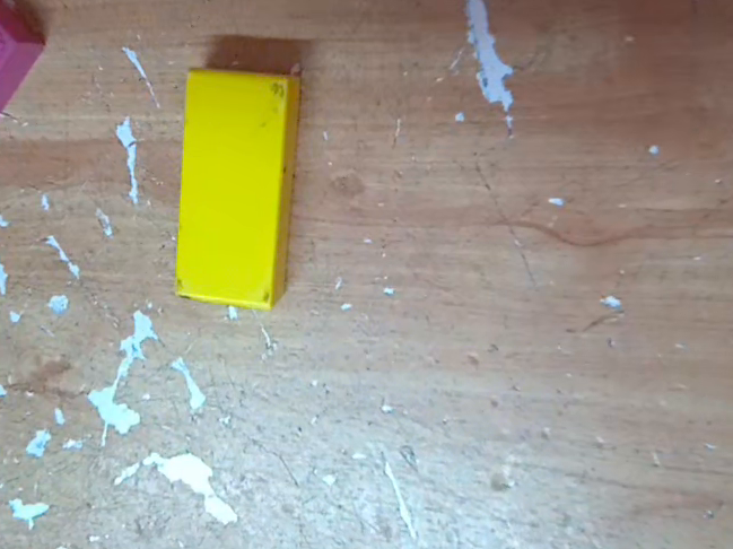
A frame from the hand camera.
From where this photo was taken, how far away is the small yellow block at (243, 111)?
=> About 19.8 cm.
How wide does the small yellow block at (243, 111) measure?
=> It measures about 3.0 cm.
